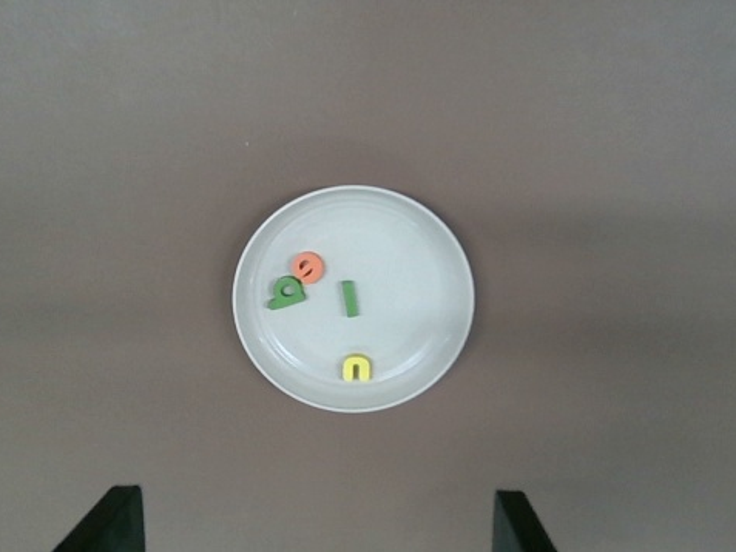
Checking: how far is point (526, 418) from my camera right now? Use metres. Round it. About 0.55 metres from the camera.
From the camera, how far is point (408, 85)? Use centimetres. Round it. Around 47 centimetres.
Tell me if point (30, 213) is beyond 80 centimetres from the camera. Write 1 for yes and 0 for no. 0
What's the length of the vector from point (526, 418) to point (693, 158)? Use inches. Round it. The distance is about 10 inches.
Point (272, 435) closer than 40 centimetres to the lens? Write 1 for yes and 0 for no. 0
